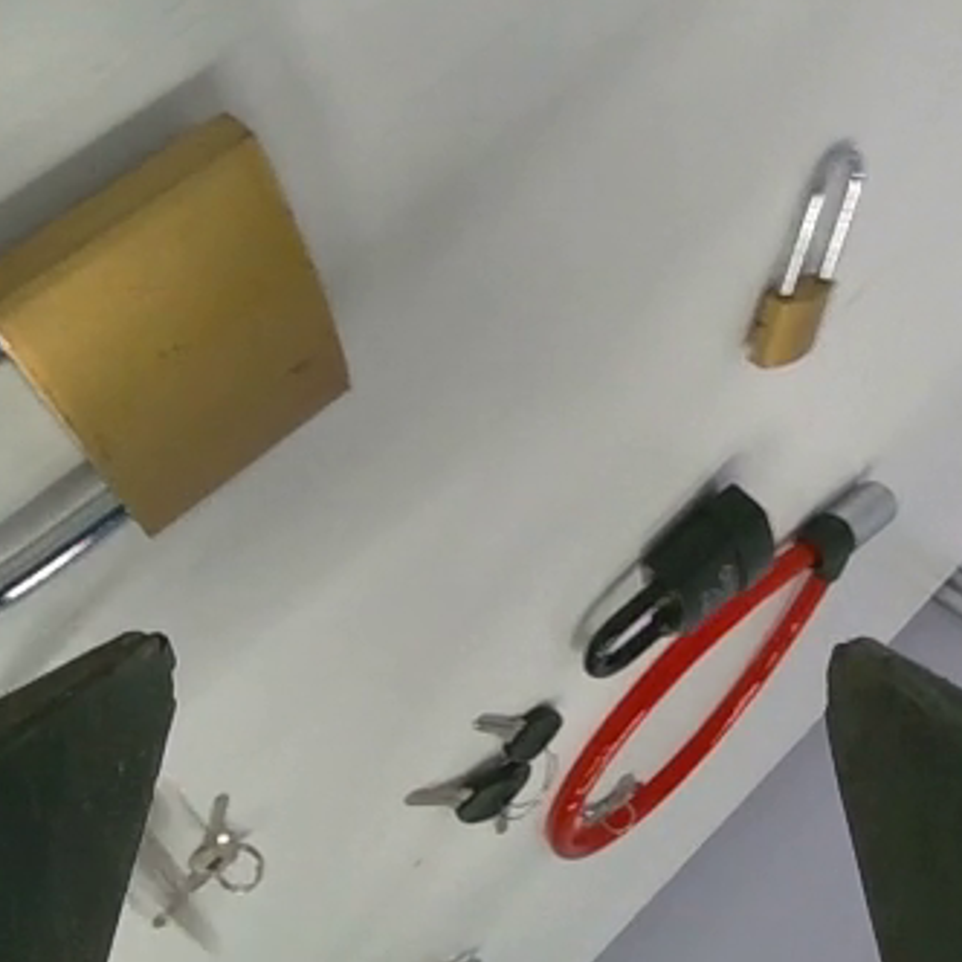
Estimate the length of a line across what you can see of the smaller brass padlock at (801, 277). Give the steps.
Physical span ≈ 7.4 cm
Edges: (771, 367), (846, 144)
Apparent span = sqrt((846 - 771)^2 + (367 - 144)^2) = 235 px
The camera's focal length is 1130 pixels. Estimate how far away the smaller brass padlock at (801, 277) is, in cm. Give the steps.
Distance = focal length * physical span / apparent span = 1130 * 7.4 / 235 = 35.6 cm
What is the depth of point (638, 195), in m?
0.285
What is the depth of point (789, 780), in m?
0.964
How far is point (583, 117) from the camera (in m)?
0.251
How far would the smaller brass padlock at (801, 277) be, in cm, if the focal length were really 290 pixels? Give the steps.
Distance = focal length * physical span / apparent span = 290 * 7.4 / 235 = 9.1 cm
